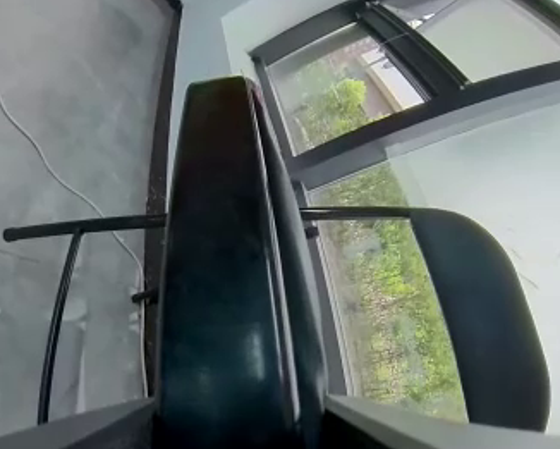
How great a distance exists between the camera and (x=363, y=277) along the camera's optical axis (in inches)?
31.05

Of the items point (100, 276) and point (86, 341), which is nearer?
point (86, 341)

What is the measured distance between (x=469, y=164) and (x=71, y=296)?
115.3 cm

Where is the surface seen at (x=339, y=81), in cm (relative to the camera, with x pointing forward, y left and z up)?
(121.8, -29.5, 68.9)

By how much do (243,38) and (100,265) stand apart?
1.340 metres

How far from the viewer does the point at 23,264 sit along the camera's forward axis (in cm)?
36.6

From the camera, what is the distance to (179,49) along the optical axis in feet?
3.994

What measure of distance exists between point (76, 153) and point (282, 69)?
1198 millimetres

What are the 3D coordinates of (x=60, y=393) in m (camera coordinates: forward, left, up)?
(0.326, 0.418, -0.316)

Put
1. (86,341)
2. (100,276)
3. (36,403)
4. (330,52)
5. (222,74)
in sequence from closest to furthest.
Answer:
(36,403) < (86,341) < (100,276) < (222,74) < (330,52)

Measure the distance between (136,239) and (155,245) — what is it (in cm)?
5.7

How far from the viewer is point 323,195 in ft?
3.121

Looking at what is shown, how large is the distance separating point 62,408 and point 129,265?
15.38 inches

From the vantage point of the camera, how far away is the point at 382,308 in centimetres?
72.8

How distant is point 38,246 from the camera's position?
410mm

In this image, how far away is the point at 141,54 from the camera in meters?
1.090

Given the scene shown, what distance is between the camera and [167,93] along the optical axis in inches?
41.60

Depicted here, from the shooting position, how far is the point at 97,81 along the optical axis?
75.2 cm

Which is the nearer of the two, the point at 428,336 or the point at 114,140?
the point at 428,336

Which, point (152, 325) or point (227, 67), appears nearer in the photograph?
point (152, 325)

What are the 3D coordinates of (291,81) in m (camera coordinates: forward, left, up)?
(1.368, -0.075, 0.774)

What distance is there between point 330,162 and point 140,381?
0.843m

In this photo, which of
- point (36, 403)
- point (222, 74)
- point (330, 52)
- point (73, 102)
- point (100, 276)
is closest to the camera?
point (36, 403)
